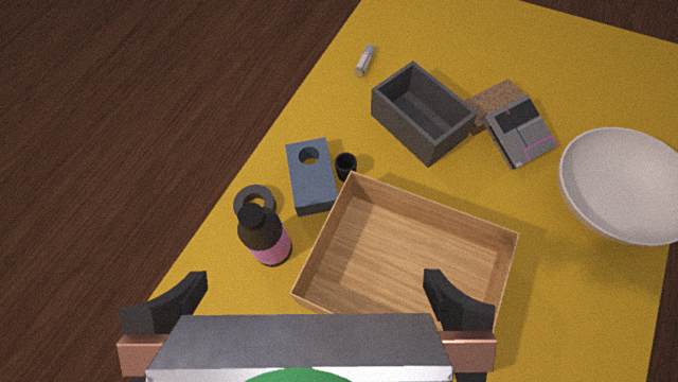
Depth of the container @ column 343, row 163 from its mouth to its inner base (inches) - 1.4 inches
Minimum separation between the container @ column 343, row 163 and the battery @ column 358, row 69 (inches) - 7.1 inches
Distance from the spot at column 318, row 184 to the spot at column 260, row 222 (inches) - 5.7 inches
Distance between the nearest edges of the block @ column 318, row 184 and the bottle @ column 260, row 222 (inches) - 1.2 inches
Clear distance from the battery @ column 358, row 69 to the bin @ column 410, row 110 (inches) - 2.7 inches
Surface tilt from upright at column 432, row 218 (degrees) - 0 deg
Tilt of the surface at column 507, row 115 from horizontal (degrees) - 19 deg
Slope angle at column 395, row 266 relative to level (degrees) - 0 deg
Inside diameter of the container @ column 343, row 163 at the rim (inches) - 1.0 inches
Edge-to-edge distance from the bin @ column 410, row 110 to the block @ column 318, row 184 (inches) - 3.8 inches
